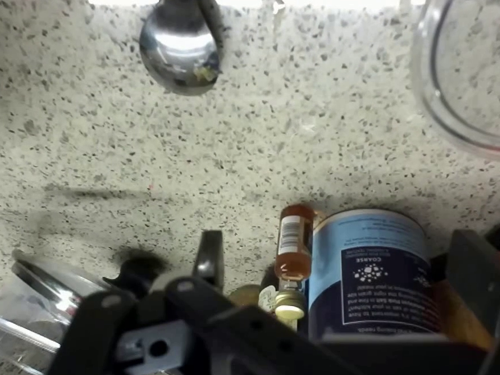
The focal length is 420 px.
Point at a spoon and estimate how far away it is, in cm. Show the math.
Pixel: (178, 44)
Edge pixels: (139, 47), (217, 47)
Apparent size = 217 - 139 = 78 px
True size ≈ 3.7 cm
Distance from the camera = focal length · true size / apparent size = 420 · 3.7 / 78 = 19.9 cm
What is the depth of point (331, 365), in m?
0.08
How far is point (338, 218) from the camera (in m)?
0.29
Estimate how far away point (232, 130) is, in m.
0.25
